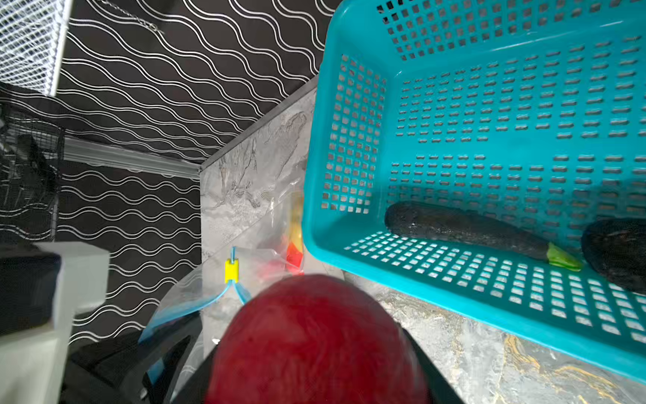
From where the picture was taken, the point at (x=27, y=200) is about 0.47 m away.
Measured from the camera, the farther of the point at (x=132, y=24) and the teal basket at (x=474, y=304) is the point at (x=132, y=24).
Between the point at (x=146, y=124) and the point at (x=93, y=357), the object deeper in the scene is the point at (x=146, y=124).
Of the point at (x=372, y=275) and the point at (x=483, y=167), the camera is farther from the point at (x=483, y=167).
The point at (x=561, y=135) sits 0.23 m from the camera.
